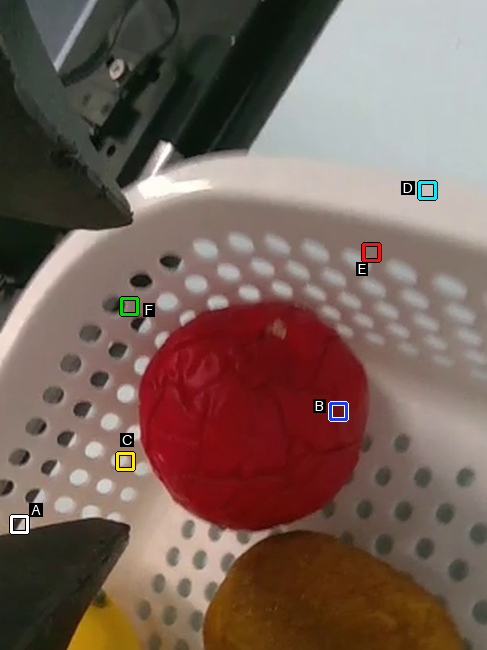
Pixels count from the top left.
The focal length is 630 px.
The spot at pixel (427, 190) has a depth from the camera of 12.6 cm.
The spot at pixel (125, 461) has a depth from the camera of 21.7 cm.
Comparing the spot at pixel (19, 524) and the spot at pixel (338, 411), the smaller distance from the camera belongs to the spot at pixel (338, 411).
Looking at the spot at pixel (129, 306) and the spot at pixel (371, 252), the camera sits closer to the spot at pixel (371, 252).
